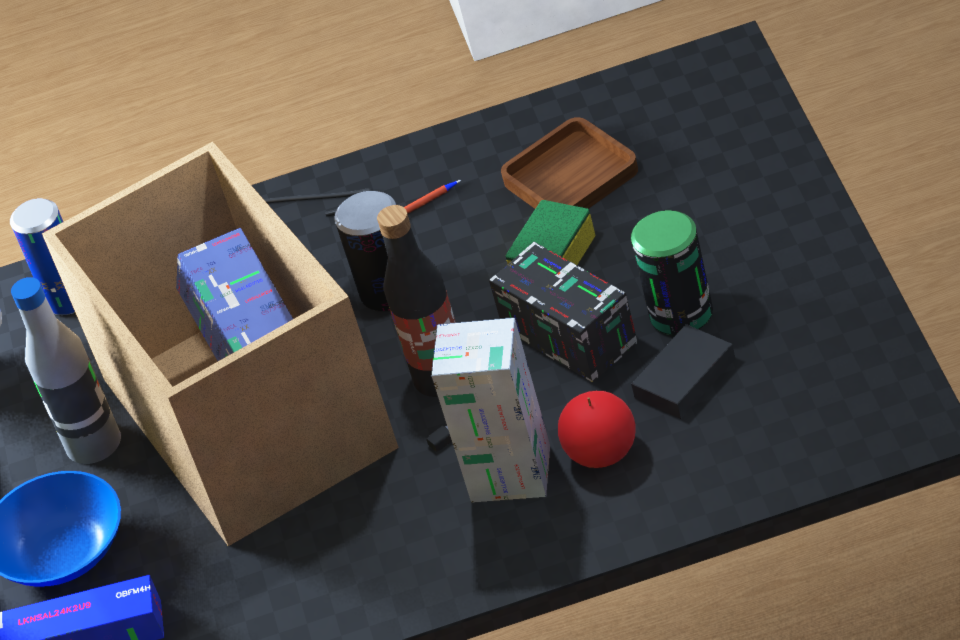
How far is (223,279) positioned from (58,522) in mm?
304

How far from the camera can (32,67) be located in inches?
184.76

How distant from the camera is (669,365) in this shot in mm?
2999

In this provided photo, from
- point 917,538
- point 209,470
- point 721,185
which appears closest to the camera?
point 209,470

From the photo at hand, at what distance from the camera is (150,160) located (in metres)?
4.475

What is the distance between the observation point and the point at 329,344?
289.7 cm

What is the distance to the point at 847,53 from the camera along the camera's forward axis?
4.324 meters

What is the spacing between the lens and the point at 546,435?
2971 mm

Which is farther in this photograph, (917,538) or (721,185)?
(917,538)

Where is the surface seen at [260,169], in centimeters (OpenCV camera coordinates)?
(-32.4, -22.2, 440.9)

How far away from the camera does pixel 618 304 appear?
301.0 cm

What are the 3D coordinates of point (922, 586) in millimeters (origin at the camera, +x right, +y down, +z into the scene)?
(536, 323, 3617)

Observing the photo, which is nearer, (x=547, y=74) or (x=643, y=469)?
(x=643, y=469)

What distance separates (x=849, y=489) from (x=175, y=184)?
2.499 ft

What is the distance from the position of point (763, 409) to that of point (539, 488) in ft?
0.780

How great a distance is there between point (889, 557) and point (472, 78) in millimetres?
1151

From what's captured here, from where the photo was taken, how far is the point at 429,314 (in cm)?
298.6

